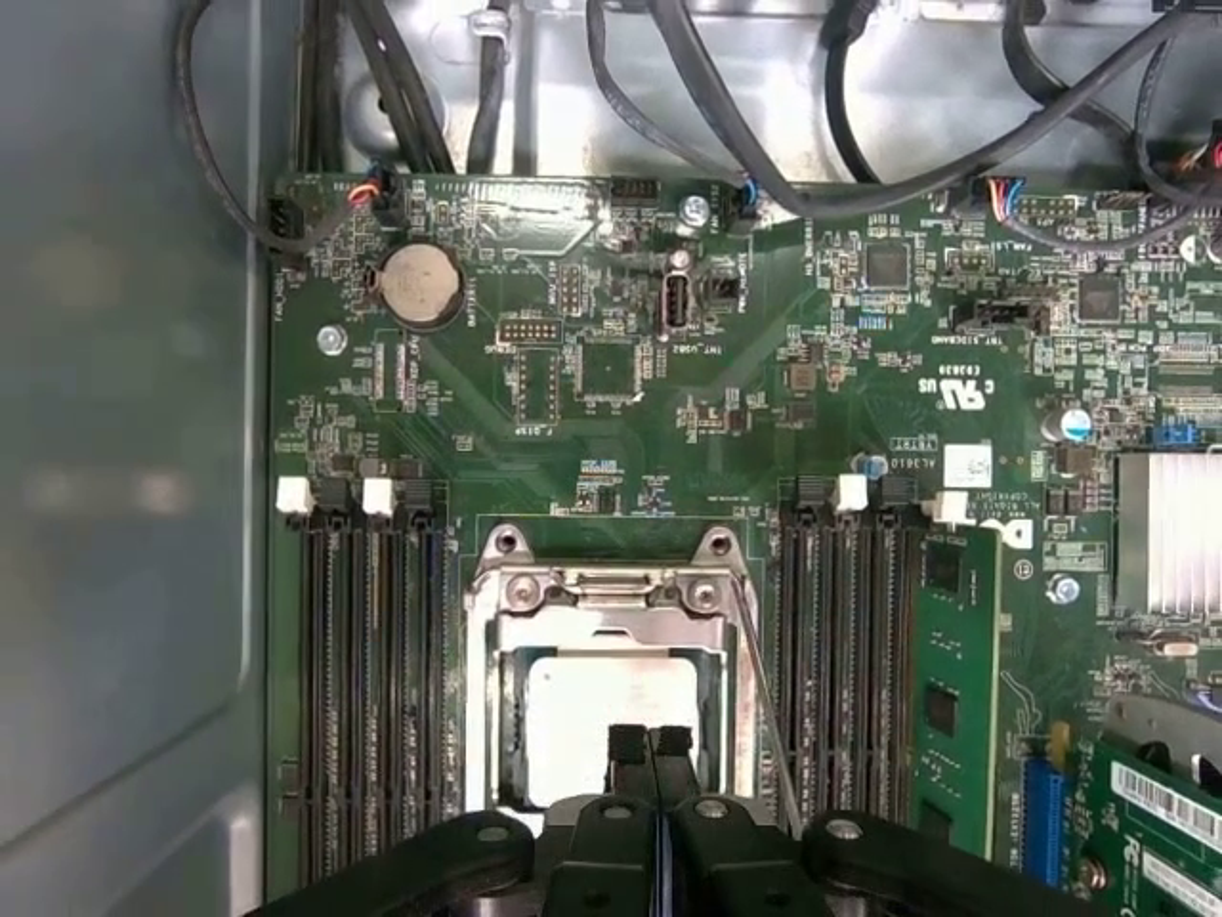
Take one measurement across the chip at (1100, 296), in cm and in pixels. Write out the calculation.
Actual size: about 1.3 cm
Edge pixels: (1100, 274), (1100, 321)
Apparent size = 321 - 274 = 47 px
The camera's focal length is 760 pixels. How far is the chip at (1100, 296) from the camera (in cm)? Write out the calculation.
Distance from the camera = focal length * actual size / apparent size = 760 * 1.3 / 47 = 21.0 cm
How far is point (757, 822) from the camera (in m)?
0.110
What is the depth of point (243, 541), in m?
0.189
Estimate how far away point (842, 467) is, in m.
0.200
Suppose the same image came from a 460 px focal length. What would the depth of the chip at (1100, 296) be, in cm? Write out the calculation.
Distance from the camera = focal length * actual size / apparent size = 460 * 1.3 / 47 = 12.7 cm
